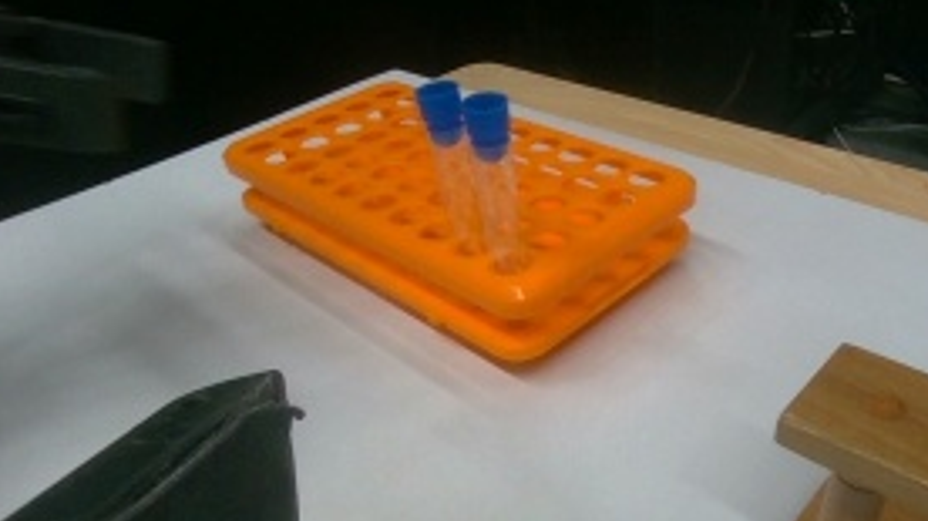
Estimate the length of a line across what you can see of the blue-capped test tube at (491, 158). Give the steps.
Physical span ~ 6.8 cm
Edge pixels: (483, 91), (507, 271)
Span in the image = sqrt((507 - 483)**2 + (271 - 91)**2) = 182 px
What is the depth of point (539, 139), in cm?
38.5
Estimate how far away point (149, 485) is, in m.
0.06
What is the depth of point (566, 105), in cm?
58.5
